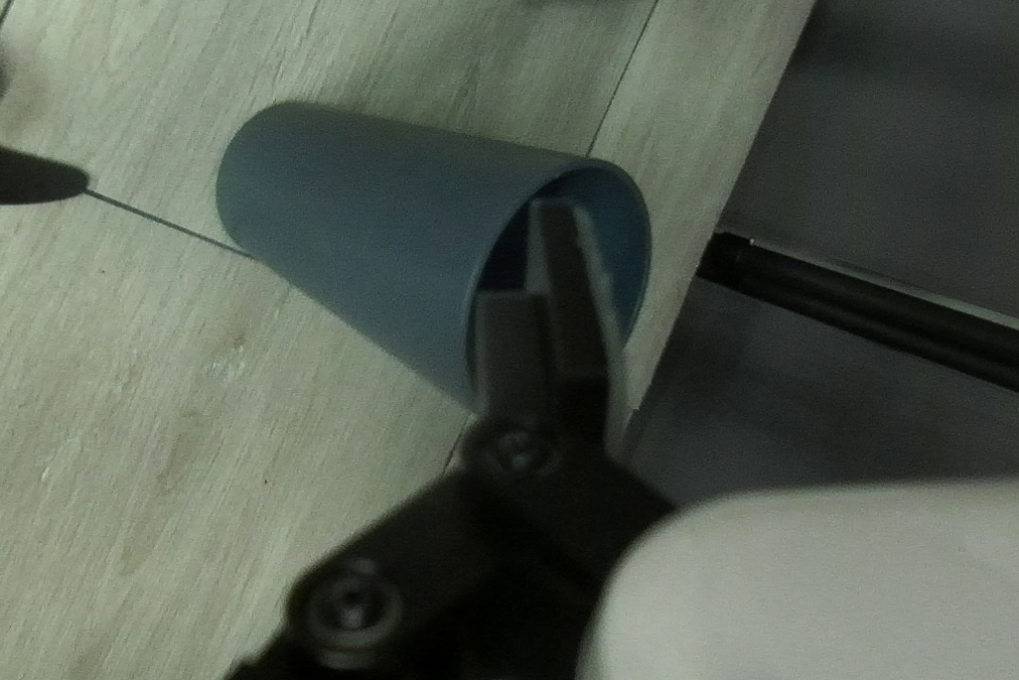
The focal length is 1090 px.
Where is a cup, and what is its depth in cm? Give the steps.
Pixel: (390, 210)
Endpoints: (405, 362), (451, 132)
Span in the image = √((451 - 405)² + (362 - 132)²) = 235 px
Physical span ≈ 7.4 cm
Depth = focal length × physical span / span in the image = 1090 × 7.4 / 235 = 34.3 cm
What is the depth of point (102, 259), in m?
0.39
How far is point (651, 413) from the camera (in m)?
0.77
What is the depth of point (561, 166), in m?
0.31
